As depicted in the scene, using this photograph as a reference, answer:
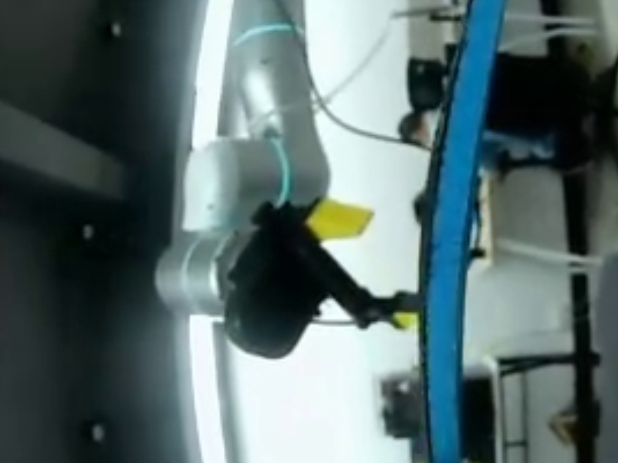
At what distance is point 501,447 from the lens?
227.4cm

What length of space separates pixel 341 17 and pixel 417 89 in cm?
179.5

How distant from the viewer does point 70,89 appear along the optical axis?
2933 mm

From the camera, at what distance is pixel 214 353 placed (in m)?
3.120

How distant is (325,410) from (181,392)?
98.0cm

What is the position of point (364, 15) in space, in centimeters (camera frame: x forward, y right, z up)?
(336.3, 32.2, 159.8)

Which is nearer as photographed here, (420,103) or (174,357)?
(420,103)

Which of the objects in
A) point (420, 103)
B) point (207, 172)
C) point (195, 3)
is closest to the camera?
point (207, 172)

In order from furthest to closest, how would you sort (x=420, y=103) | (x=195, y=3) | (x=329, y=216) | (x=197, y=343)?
(x=195, y=3)
(x=197, y=343)
(x=420, y=103)
(x=329, y=216)

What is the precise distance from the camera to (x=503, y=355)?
2817mm

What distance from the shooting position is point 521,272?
284.9cm

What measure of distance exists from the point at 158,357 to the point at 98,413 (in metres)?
0.605

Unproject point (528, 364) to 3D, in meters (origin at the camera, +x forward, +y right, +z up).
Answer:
(2.658, 1.309, -0.807)

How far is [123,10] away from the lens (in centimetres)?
346.5

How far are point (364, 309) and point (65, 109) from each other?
3131 millimetres

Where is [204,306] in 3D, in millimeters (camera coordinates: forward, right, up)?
(519, -115, -77)

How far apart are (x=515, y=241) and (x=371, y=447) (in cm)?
160.6

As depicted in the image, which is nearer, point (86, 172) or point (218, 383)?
point (86, 172)

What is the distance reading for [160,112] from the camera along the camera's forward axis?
11.064ft

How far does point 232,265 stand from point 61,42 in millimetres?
3120

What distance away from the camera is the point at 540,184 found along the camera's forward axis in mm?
2860

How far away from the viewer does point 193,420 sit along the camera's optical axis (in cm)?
276.4

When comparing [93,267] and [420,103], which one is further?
[93,267]
